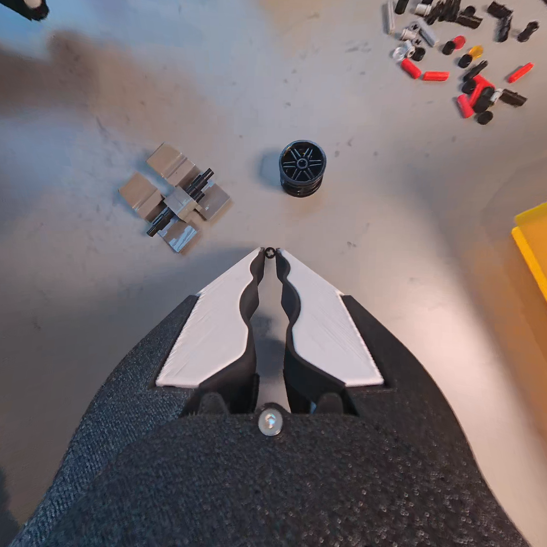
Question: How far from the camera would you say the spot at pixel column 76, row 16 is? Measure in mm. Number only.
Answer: 197

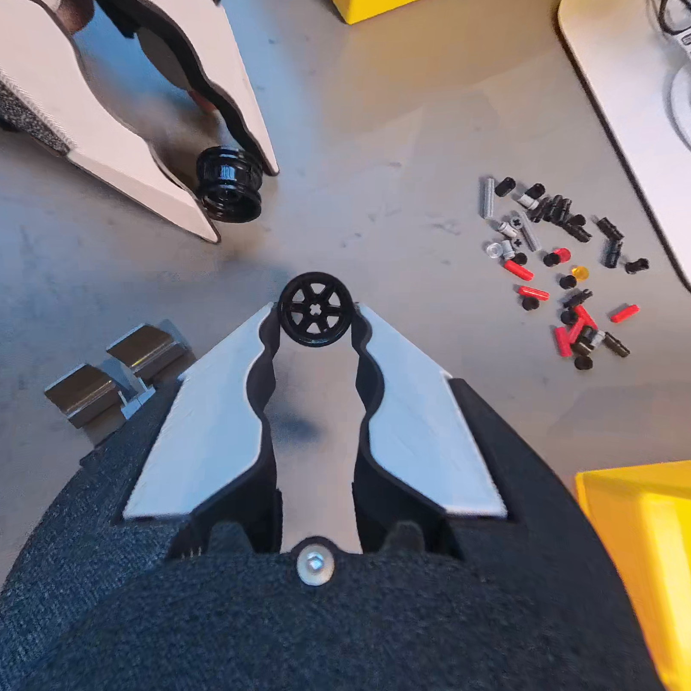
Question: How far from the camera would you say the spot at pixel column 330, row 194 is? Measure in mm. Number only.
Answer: 185

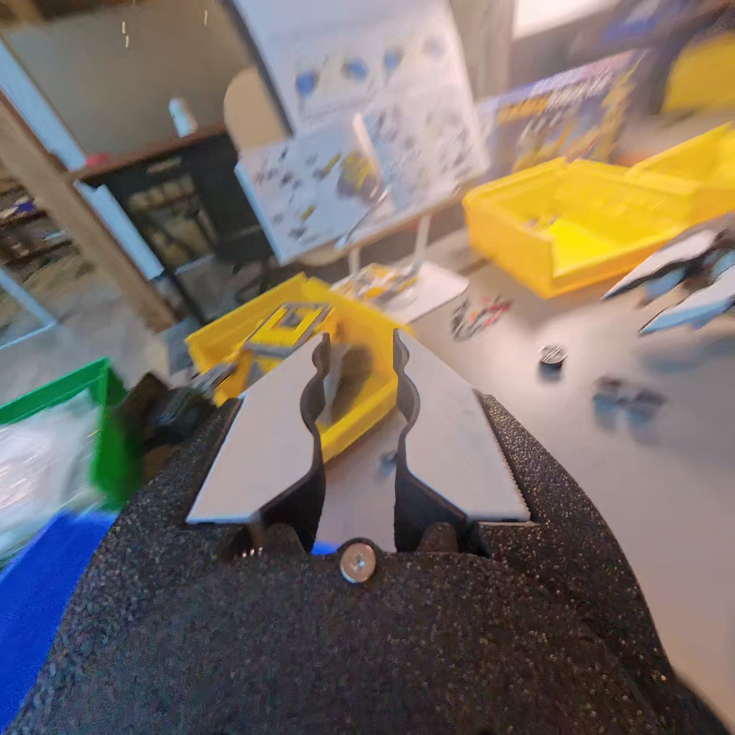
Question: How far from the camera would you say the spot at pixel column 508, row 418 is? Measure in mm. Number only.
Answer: 88

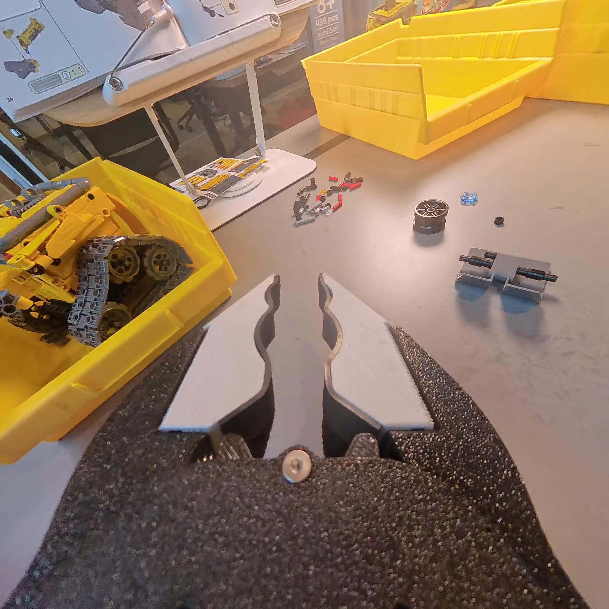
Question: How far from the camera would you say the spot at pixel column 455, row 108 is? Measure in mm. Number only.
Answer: 301

